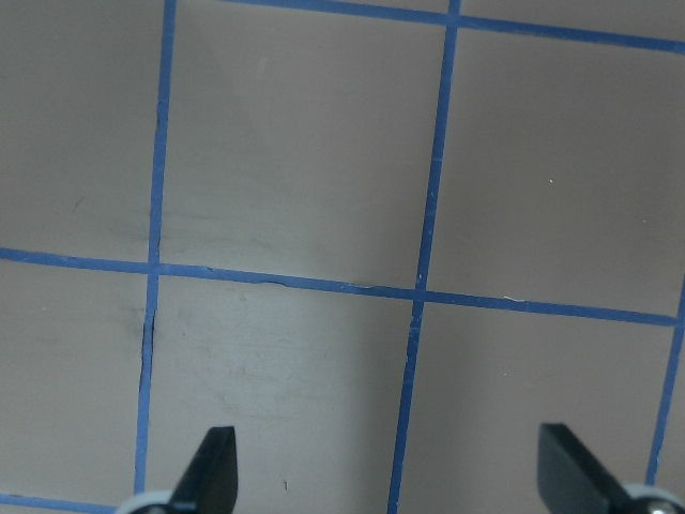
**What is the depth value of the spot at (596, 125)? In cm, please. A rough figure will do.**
approximately 43 cm

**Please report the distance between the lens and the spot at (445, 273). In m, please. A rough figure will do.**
approximately 0.45 m

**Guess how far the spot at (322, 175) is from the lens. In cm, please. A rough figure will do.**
approximately 44 cm

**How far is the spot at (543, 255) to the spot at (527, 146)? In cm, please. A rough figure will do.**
approximately 10 cm

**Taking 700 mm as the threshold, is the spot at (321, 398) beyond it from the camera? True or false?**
false

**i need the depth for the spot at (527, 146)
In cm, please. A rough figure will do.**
approximately 43 cm

